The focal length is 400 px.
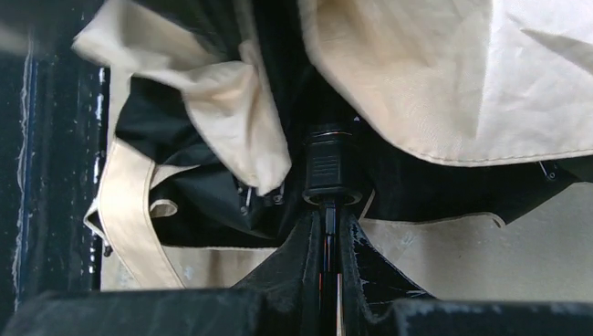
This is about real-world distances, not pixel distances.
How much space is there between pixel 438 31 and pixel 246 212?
0.371 ft

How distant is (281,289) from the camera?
79 millimetres

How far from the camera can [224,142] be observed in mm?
168

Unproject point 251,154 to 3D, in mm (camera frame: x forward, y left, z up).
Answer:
(166, 18, 5)

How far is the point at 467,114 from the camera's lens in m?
0.12

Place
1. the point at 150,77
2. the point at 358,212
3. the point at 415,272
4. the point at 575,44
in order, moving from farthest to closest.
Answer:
the point at 415,272 → the point at 150,77 → the point at 358,212 → the point at 575,44

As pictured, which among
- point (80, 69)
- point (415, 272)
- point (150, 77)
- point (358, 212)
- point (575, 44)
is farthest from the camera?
point (80, 69)

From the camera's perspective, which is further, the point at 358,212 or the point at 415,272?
the point at 415,272

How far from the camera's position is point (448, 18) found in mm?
113

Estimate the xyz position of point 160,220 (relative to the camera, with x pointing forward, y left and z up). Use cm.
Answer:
(20.9, 6.9, -2.7)

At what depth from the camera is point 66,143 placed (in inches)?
12.00

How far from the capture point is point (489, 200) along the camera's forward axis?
196mm

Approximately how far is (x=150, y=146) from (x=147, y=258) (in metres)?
0.06

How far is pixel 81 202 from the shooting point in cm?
29.9

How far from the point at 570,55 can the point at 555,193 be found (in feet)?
0.36

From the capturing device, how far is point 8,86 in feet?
1.05

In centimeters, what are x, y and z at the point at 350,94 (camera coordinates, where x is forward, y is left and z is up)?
(13.0, -1.8, 2.4)

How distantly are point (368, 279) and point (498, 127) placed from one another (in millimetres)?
67

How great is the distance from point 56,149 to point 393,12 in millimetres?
280

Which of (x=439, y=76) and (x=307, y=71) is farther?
(x=307, y=71)

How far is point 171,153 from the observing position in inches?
7.23

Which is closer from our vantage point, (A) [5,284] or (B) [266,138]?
(B) [266,138]

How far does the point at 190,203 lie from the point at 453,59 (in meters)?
0.14
